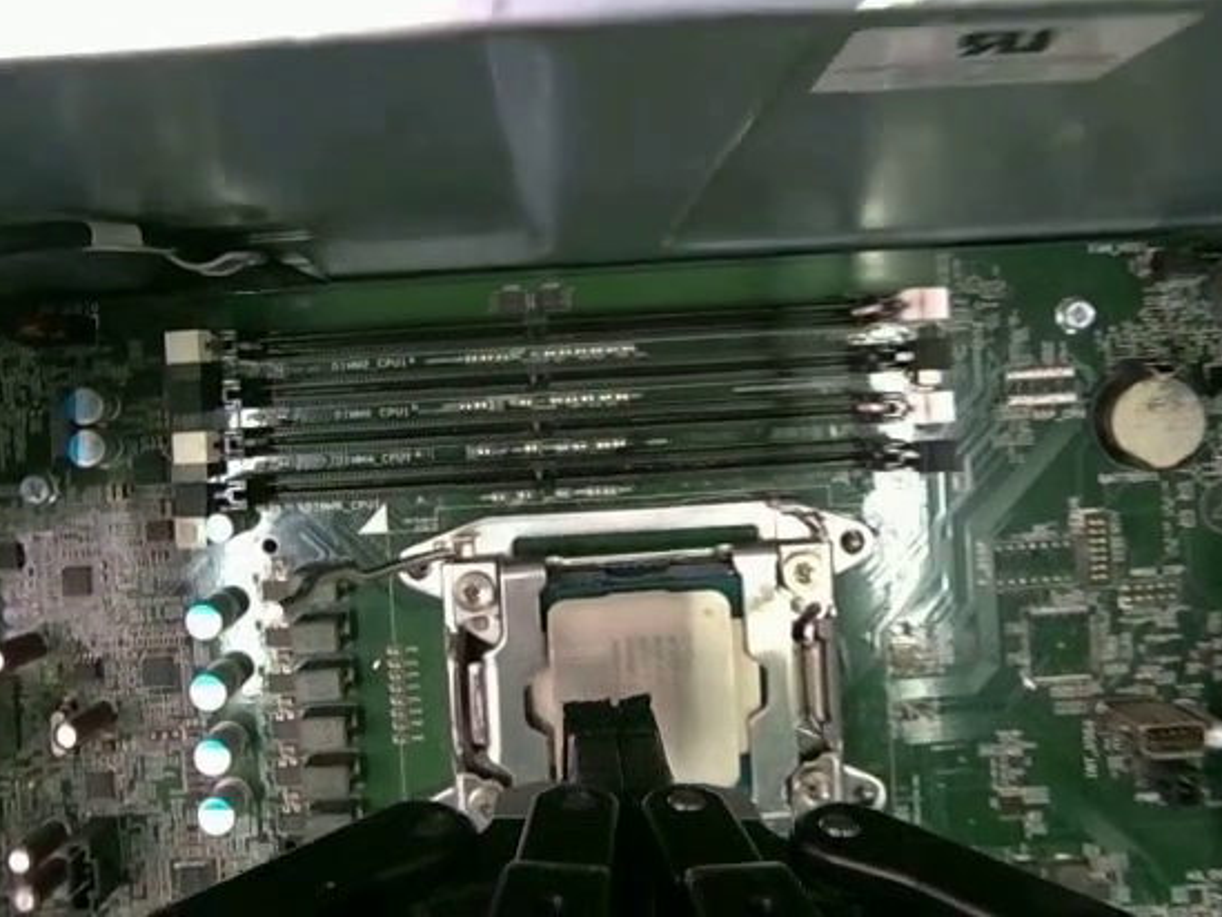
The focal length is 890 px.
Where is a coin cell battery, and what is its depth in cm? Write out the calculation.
Location: (1154, 417)
Edge pixels: (1108, 378), (1190, 460)
Size in the image = √((1190 - 1108)² + (460 - 378)²) = 116 px
Physical size ≈ 2.4 cm
Depth = focal length × physical size / size in the image = 890 × 2.4 / 116 = 18.4 cm
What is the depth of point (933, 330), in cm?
17.8
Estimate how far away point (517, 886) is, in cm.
8.7
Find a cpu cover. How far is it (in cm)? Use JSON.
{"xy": [510, 677], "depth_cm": 18.2}
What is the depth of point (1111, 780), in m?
0.19
